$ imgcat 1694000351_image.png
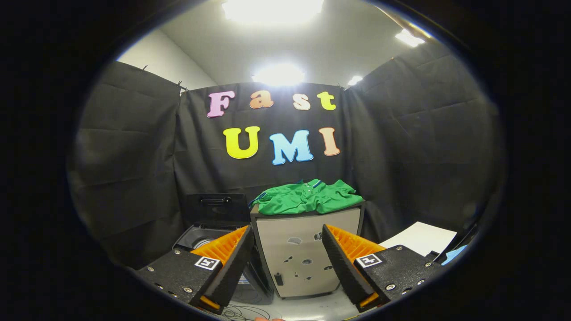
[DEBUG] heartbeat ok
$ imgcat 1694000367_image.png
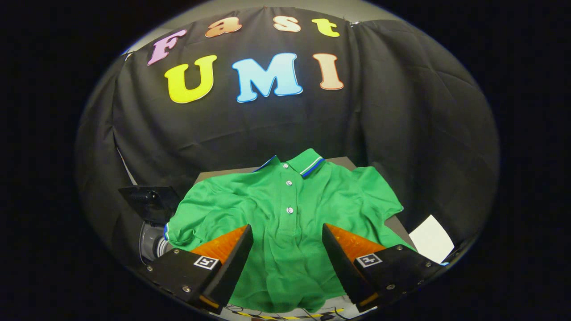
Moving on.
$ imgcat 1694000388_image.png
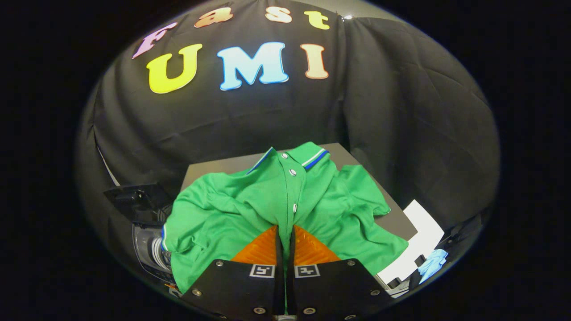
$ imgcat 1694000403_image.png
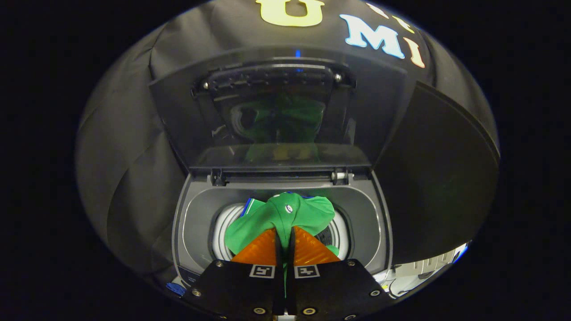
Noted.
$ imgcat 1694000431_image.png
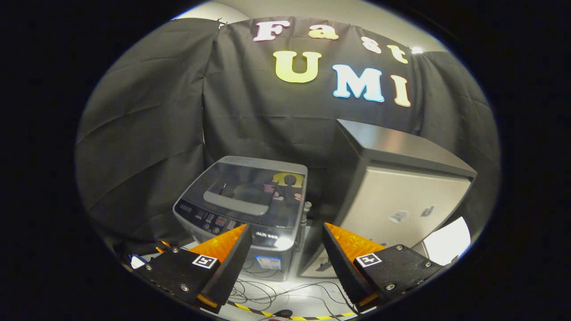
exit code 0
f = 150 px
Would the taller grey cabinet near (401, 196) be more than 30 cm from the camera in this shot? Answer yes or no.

No

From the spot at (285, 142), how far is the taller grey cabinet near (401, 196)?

About 70.9 cm

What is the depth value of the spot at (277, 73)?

About 66.8 cm

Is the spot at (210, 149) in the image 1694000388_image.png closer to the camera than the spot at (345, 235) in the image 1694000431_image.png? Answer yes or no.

No

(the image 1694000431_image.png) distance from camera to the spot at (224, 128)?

About 73.9 cm

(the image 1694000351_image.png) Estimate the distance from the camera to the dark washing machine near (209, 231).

About 64.7 cm

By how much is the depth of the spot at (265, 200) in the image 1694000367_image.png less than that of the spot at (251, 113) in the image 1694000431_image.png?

54.1 cm

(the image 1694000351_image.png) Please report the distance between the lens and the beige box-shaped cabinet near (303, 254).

About 47.0 cm

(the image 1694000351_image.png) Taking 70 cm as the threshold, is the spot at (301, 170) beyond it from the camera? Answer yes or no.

Yes

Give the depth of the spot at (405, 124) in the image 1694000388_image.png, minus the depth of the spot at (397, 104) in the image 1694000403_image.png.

41.7 cm

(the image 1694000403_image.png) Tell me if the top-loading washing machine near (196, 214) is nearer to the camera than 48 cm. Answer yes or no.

Yes

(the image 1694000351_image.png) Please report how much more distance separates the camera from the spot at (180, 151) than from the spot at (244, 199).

About 31.8 cm

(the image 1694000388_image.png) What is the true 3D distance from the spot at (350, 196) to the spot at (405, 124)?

About 74.3 cm

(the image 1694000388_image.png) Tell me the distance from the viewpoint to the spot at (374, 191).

About 20.9 cm

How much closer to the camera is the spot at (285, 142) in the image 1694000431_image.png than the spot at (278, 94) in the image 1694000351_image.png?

53.4 cm

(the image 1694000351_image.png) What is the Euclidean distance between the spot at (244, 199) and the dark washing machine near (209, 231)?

About 31.5 cm

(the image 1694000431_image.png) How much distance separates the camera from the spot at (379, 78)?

About 62.8 cm

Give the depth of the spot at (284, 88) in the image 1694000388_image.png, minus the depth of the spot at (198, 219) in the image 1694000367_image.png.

51.3 cm

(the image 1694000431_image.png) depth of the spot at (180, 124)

About 60.8 cm

